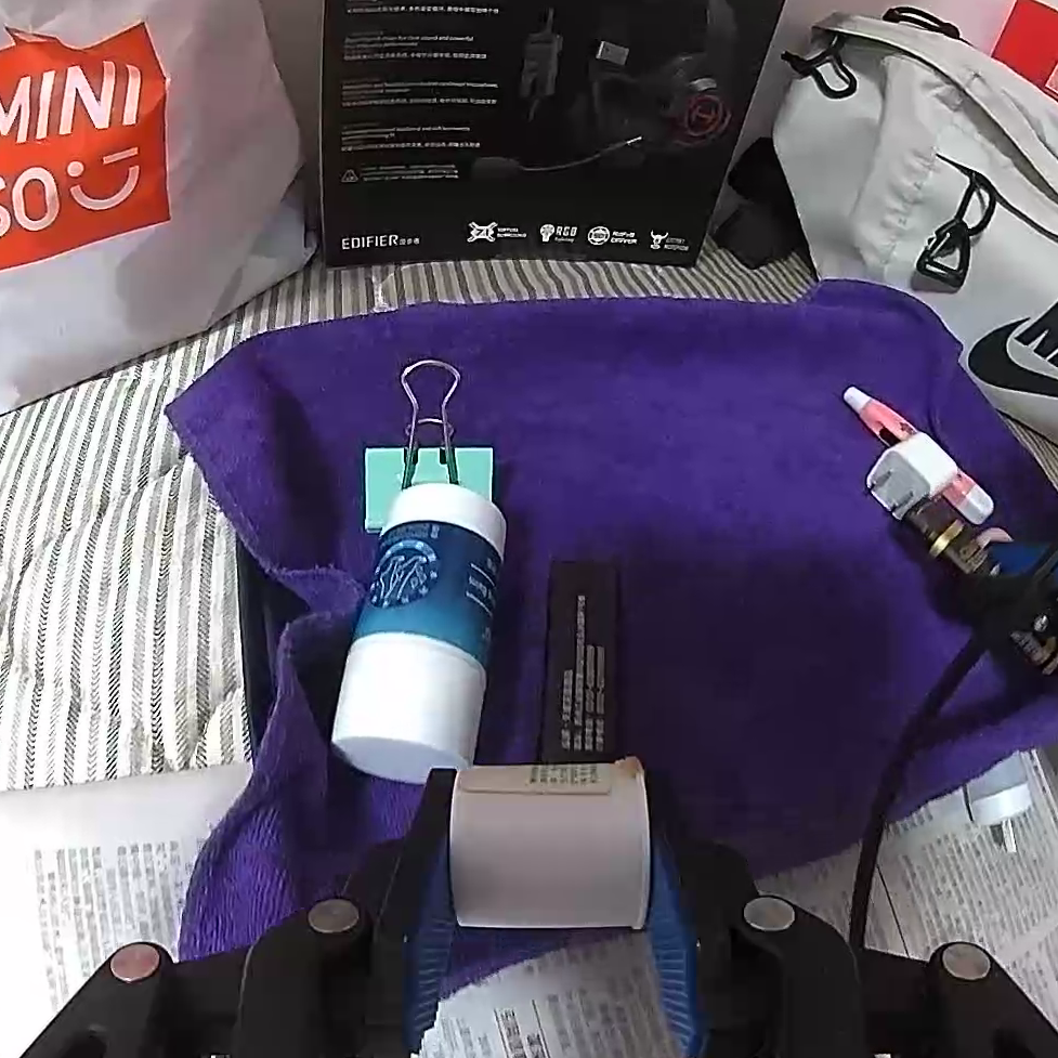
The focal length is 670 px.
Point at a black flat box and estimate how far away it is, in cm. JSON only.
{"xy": [583, 665], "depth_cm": 18.4}
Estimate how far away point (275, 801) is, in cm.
13.0
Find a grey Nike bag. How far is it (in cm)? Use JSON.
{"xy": [1024, 226], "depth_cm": 23.6}
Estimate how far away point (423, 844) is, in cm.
9.4
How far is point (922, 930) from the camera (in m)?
0.169
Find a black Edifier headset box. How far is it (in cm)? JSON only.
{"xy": [548, 53], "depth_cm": 21.5}
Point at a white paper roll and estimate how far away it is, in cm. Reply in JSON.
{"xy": [550, 857], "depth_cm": 9.8}
